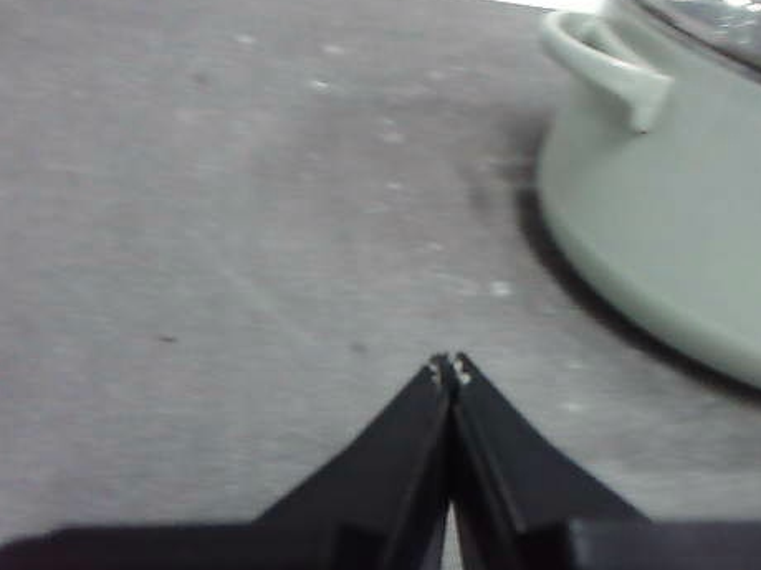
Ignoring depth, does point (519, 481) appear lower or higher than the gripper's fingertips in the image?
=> Lower
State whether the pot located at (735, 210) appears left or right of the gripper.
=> Right
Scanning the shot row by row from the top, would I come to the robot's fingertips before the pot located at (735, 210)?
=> No
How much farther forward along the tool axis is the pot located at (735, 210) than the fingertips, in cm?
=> Approximately 16 cm
